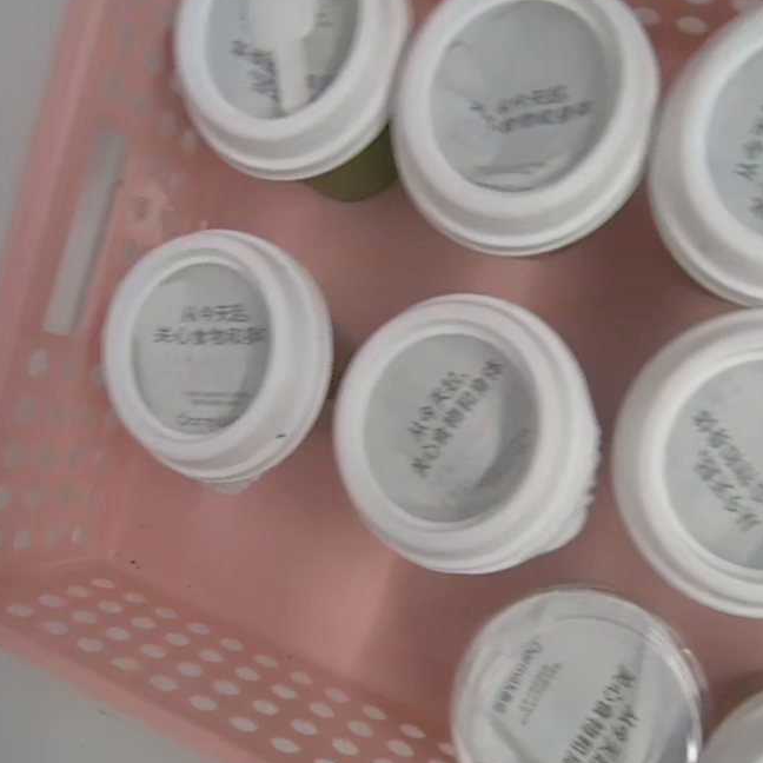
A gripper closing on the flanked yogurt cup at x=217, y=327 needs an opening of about 3.0 inches.
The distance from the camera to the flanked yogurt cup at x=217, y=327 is 9.5 inches.
